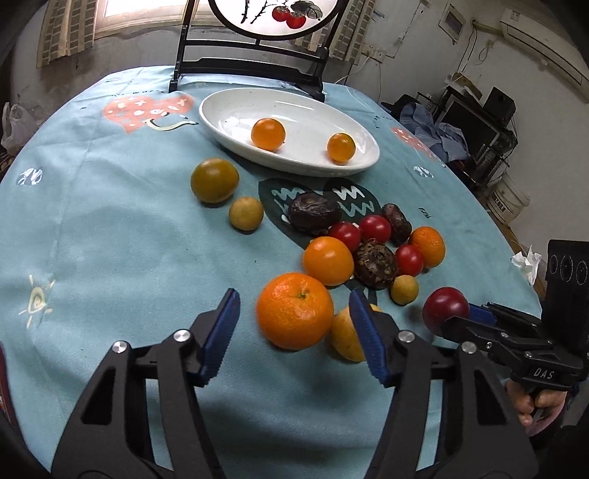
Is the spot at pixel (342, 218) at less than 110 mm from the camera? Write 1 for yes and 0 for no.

0

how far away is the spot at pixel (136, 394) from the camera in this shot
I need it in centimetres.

about 4.8 cm

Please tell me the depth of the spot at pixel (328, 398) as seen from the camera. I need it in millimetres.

about 112 mm

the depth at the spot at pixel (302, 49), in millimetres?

about 868 mm

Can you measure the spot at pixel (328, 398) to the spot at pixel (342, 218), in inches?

about 6.6 in

